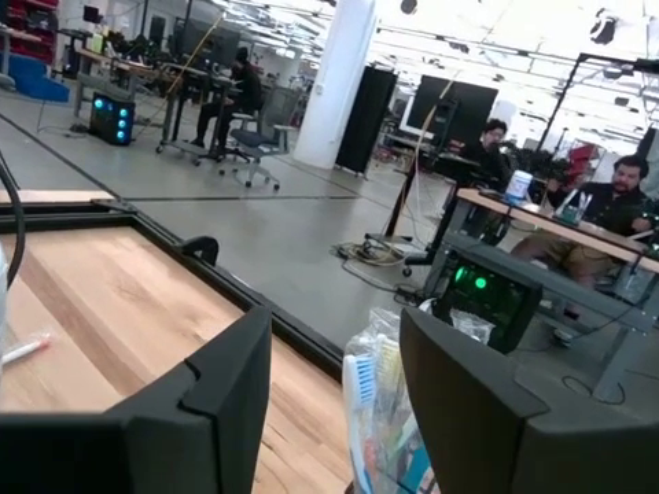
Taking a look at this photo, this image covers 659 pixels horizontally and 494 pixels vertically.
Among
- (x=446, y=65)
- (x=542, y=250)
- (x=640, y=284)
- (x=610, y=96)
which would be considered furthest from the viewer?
(x=446, y=65)

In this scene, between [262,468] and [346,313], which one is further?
[346,313]

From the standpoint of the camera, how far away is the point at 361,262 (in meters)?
3.670

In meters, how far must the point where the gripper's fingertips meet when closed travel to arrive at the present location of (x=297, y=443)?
0.357

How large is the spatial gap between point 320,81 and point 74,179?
11.479 feet

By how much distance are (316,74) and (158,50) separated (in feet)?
6.497

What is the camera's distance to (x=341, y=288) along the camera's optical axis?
3049mm

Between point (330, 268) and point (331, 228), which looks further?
point (331, 228)

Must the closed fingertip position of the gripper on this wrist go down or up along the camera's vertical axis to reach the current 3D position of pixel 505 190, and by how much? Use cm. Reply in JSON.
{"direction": "up", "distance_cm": 39.0}

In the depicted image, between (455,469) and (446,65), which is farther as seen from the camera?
(446,65)

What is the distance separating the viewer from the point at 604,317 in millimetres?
2713

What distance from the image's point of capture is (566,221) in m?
2.868

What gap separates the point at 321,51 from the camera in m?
5.744

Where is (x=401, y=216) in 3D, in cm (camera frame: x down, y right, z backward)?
(-29.0, 66.8, -427.0)

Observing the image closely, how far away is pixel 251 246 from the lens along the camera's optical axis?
3251 millimetres

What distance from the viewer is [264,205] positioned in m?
4.293

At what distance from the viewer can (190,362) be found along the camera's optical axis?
0.240ft

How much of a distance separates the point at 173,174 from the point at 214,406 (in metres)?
4.535

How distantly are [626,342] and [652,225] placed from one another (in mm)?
729

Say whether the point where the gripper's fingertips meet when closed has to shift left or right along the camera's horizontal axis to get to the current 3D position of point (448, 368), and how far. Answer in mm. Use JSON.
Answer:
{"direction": "right", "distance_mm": 19}

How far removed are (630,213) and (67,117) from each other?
18.249 feet

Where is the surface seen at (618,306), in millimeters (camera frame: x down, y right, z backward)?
(343, 1648, -2675)

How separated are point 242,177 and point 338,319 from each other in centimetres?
281.8

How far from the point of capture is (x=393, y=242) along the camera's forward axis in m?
3.986

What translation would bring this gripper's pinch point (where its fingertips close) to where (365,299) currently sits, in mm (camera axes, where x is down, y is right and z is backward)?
(334, 235, -2902)

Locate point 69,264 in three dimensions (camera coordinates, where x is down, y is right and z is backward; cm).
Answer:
(2.4, -35.9, -58.6)

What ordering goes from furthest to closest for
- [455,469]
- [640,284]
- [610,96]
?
[610,96] > [640,284] > [455,469]
